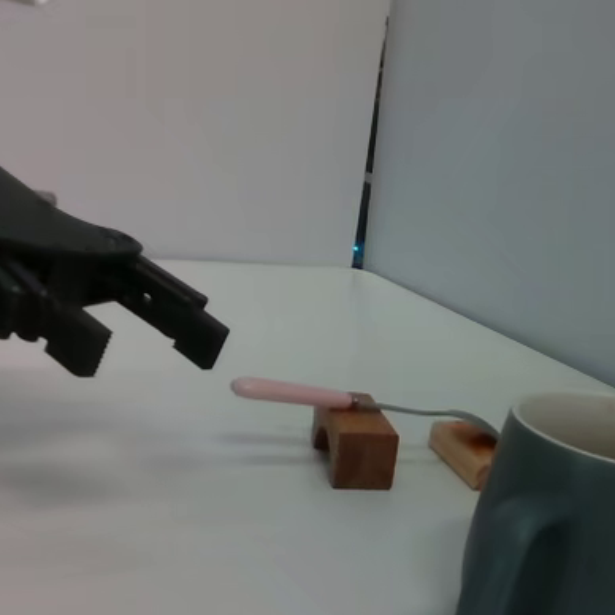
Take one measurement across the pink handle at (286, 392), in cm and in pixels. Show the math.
Real span ≈ 6.0 cm
Edge pixels: (232, 385), (352, 402)
Span in the image = √((352 - 232)² + (402 - 385)²) = 121 px
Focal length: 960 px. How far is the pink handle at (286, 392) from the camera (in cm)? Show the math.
Depth = focal length × real span / span in the image = 960 × 6.0 / 121 = 47.6 cm
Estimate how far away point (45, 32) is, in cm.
76.3
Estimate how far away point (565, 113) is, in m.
0.745
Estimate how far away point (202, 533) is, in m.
0.388
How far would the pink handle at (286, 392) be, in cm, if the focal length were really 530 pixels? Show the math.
Depth = focal length × real span / span in the image = 530 × 6.0 / 121 = 26.3 cm
